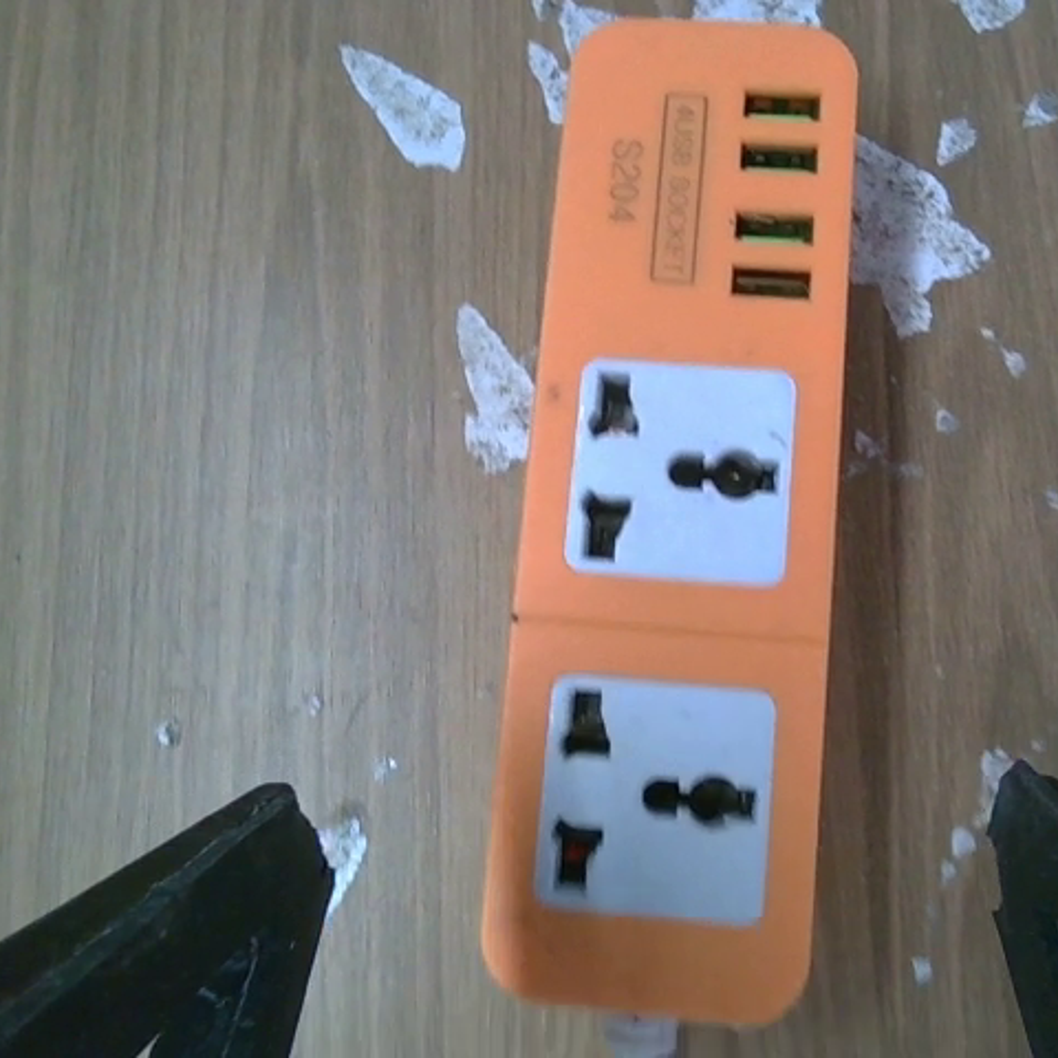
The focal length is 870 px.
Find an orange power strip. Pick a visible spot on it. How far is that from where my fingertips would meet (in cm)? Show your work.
Where the fingertips would meet: pixel (658, 828), depth ≈ 9.6 cm
Orange power strip: pixel (657, 783), depth ≈ 12.8 cm
Forward = object depth - fingertip depth = 12.8 - 9.6 = 3.2 cm
Right of the fingertips ≈ 0.0 cm
Down from the fingertips ≈ 0.4 cm
Distance = sqrt(forward^2 + right^2 + down^2) = sqrt(3.2^2 + 0.0^2 + 0.4^2) = 3.2 cm
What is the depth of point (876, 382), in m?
0.167
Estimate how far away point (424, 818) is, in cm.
15.8
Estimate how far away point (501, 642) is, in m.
0.162
